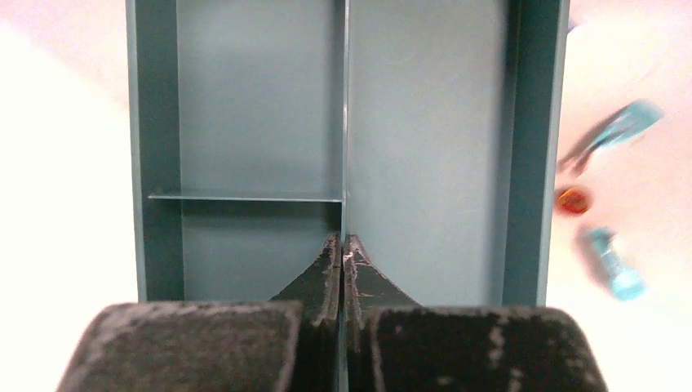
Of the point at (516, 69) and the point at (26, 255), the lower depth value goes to the point at (516, 69).
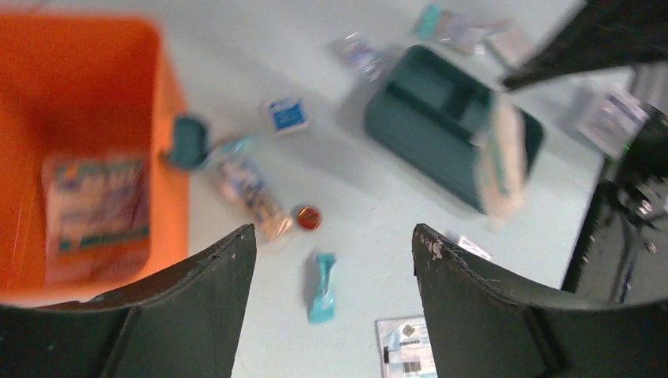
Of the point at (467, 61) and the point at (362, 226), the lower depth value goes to the point at (362, 226).
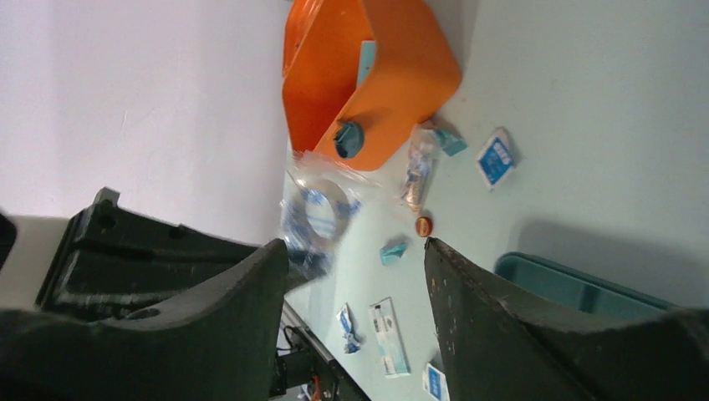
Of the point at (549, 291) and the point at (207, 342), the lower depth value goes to the point at (207, 342).
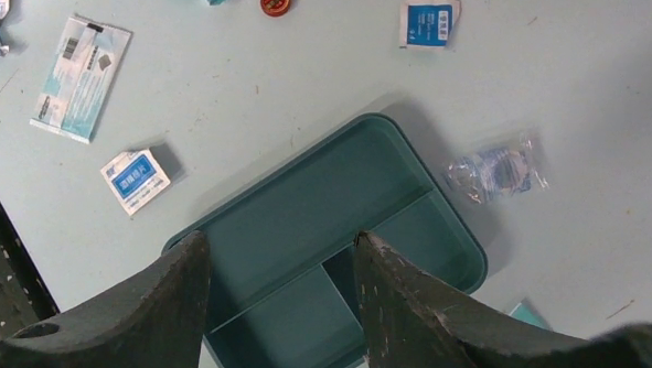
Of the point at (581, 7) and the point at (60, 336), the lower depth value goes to the point at (60, 336).
